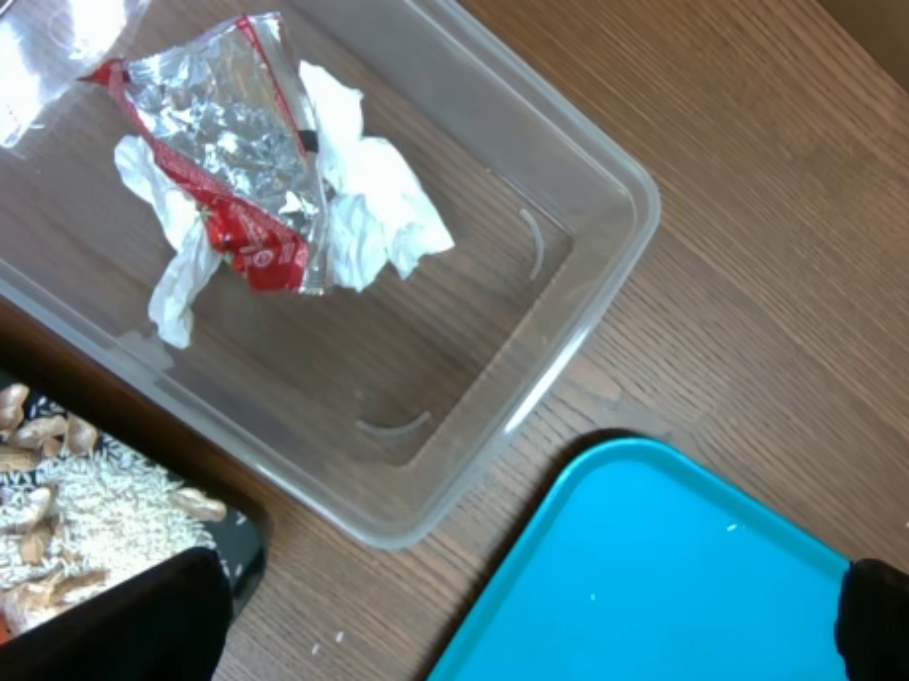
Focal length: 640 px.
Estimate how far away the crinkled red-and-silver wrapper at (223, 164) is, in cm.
26.4
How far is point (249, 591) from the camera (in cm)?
32.9
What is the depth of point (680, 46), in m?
0.368
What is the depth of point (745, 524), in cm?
37.2
